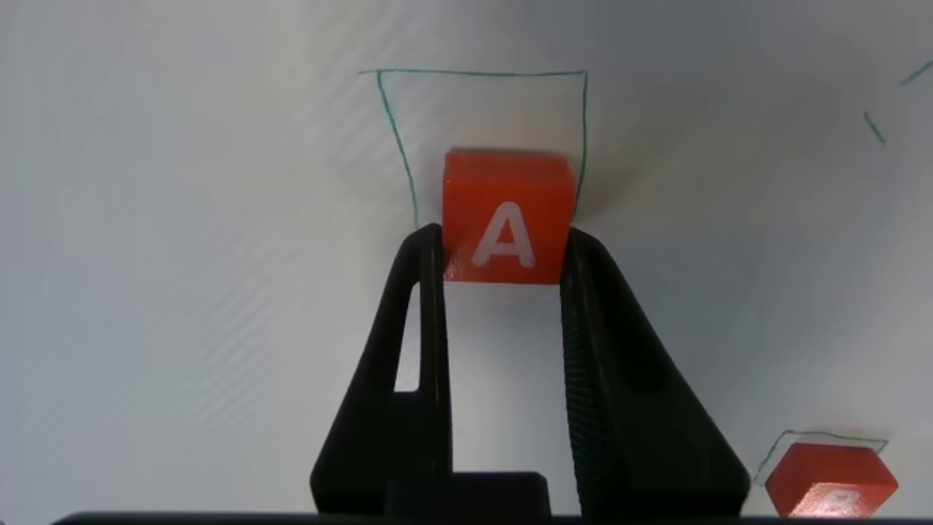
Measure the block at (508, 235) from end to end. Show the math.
Physical size ≈ 3.2 cm
Edges: (508, 152), (508, 282)
Size in the image = 282 − 152 = 130 px
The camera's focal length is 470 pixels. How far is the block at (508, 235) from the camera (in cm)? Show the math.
Distance = focal length × physical size ÷ size in the image = 470 × 3.2 ÷ 130 = 11.6 cm
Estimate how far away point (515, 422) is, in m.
0.179
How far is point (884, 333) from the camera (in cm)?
14.7
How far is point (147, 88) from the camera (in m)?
0.115
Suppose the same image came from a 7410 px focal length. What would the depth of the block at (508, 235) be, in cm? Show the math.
Distance = focal length × physical size ÷ size in the image = 7410 × 3.2 ÷ 130 = 182.4 cm
